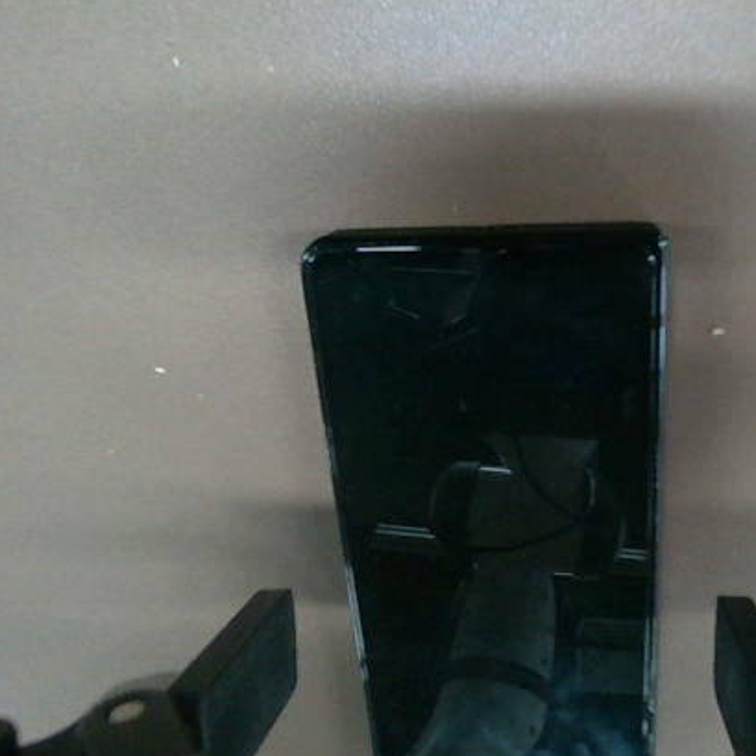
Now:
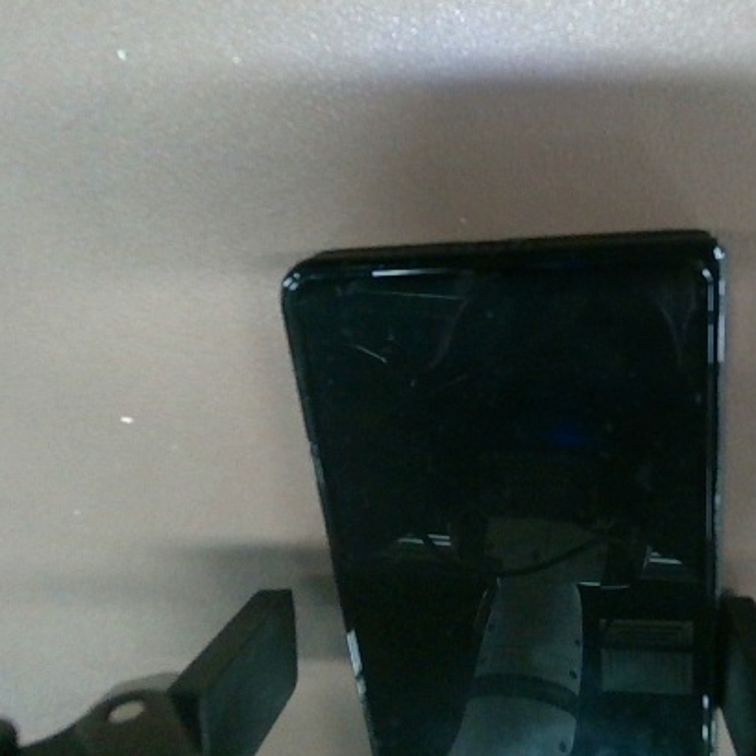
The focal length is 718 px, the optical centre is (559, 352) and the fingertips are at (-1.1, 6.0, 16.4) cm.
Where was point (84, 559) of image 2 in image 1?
[115, 497]
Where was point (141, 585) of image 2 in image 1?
[165, 525]
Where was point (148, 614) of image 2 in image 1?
[170, 564]
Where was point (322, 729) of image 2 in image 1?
[328, 683]
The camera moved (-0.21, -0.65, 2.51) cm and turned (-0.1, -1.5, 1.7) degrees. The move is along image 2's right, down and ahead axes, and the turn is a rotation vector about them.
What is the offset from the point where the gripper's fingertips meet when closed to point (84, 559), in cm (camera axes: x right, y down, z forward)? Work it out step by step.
In image 1: (115, 497)
Lens distortion: small
Without the rotation = (115, 497) rotated by (0.1, 1.5, -1.7) degrees = (145, 506)
Parallax in x = 145 − 84 = 61 px
Pixels from centre = 145 − 559 = -414 px
Depth = (focal length × move right − pixels from centre × move ahead) ÷ parallax = (718 × (-0.21) − (-414) × 2.51) ÷ 61 = (-150.78 − (-1039.14)) ÷ 61 = 888.36 ÷ 61 = 14.6 cm
Right of the camera ≈ -9.8 cm
Down from the camera ≈ 4.3 cm
Offset = (right, down, depth) − fingertips = (-9.8, 4.3, 14.6) − (-1.1, 6.0, 16.4) = (-8.7, -1.7, -1.8) cm
Would closing now pinch that exact spot? no
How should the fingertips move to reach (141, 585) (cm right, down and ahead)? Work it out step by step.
In image 1: (165, 525)
Lens distortion: small
Without the rotation = (165, 525) rotated by (0.1, 1.5, -1.7) degrees = (194, 532)
Parallax in x = 194 − 141 = 53 px
Pixels from centre = 194 − 559 = -365 px
Depth = (focal length × move right − pixels from centre × move ahead) ÷ parallax = (718 × (-0.21) − (-365) × 2.51) ÷ 53 = (-150.78 − (-916.15)) ÷ 53 = 765.37 ÷ 53 = 14.4 cm
Right of the camera = (x − centre x) × depth ÷ focal length = (141 − 559) × 14.4 ÷ 718 = -8.4 cm
Down from the camera = (y − centre y) × depth ÷ focal length = (585 − 352) × 14.4 ÷ 718 = 4.7 cm
Offset = (right, down, depth) − fingertips = (-8.4, 4.7, 14.4) − (-1.1, 6.0, 16.4) = (-7.3, -1.3, -2.0) cm
Would closing now pinch that exact spot? no
